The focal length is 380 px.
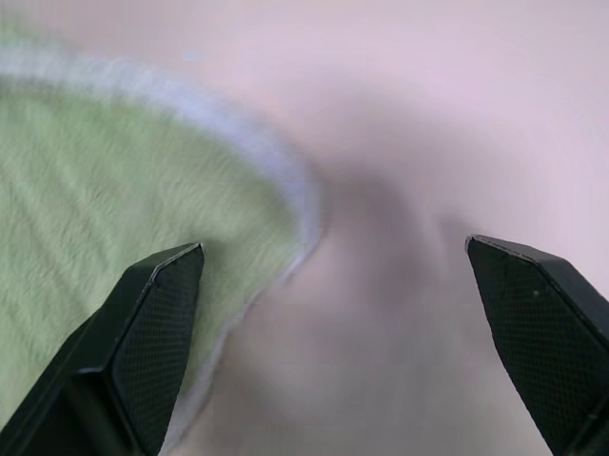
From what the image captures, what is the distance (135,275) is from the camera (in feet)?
0.23

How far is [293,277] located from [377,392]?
38 millimetres

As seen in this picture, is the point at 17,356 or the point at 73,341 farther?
the point at 17,356

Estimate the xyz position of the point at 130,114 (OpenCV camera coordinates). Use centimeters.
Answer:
(-5.3, -3.6, 11.7)

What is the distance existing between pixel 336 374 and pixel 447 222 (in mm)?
57

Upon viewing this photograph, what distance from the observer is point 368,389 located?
0.326 feet

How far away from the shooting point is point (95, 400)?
5.7 cm

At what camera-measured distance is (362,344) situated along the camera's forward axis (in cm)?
10.4

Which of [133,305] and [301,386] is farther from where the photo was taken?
[301,386]

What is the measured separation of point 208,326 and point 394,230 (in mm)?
61

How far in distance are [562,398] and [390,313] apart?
0.05 m

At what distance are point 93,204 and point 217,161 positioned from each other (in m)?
0.04

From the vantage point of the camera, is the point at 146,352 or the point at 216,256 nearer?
the point at 146,352

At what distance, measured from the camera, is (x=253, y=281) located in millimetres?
107

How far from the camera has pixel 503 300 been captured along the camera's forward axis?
0.08m

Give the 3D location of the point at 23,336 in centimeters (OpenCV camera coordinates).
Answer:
(-7.3, 2.9, 9.8)

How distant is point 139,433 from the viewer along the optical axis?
62 mm

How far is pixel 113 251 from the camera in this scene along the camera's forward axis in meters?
0.10

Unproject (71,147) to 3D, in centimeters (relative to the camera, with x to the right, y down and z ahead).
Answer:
(-7.0, -2.5, 11.4)

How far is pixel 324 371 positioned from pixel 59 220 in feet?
0.29

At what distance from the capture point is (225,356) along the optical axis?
102mm
